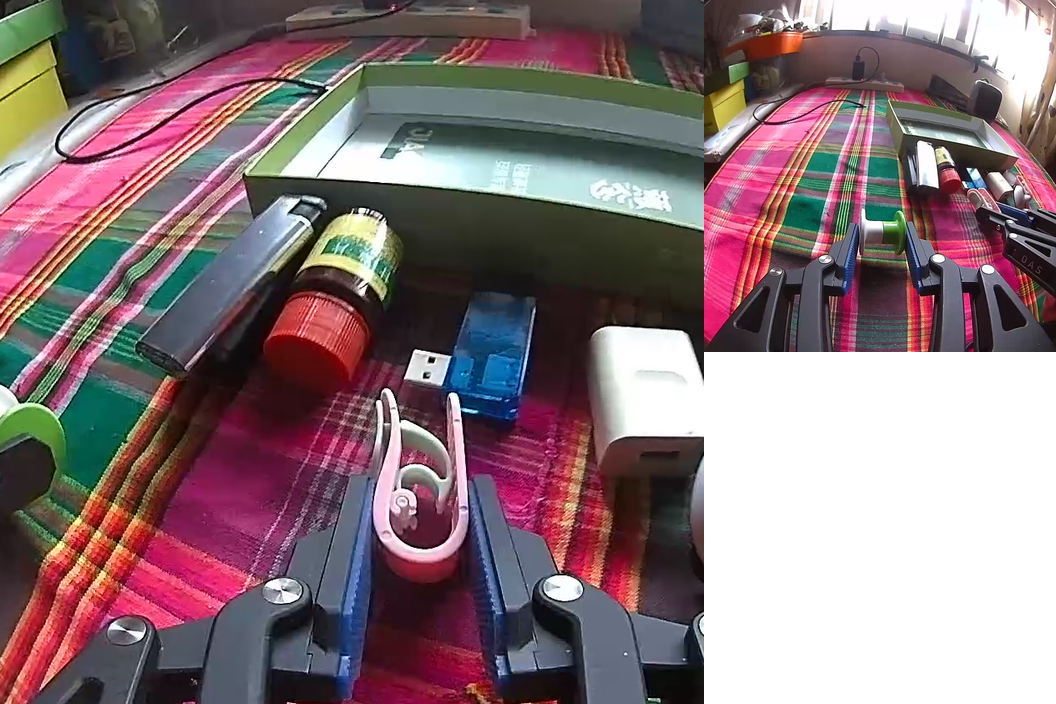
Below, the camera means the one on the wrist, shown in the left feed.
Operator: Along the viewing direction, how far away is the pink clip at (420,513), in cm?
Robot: ~11.2 cm
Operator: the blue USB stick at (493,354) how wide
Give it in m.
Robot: ~0.022 m
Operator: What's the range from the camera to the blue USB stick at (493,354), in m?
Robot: ~0.146 m
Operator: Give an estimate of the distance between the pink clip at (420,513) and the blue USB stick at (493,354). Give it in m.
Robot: ~0.054 m
